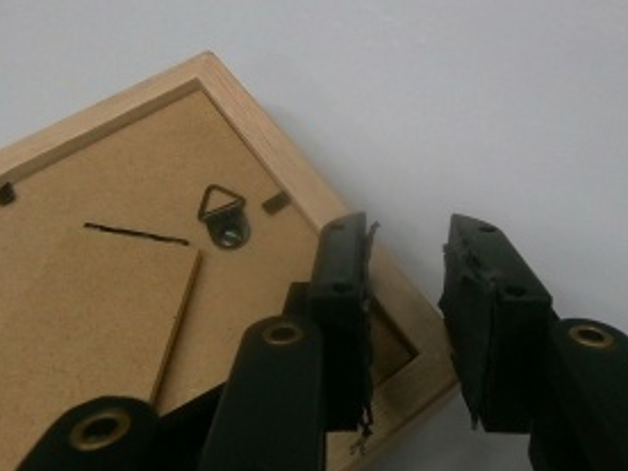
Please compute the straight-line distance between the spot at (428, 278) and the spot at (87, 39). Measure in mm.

170 millimetres

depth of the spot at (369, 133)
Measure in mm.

169 millimetres

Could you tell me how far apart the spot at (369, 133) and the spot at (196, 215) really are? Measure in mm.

69 millimetres

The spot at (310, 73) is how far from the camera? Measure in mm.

186 millimetres

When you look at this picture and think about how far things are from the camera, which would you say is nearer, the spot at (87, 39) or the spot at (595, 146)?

the spot at (595, 146)

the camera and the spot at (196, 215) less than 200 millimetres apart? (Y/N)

Y

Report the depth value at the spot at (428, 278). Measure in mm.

139 millimetres

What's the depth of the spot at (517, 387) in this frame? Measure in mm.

70 millimetres

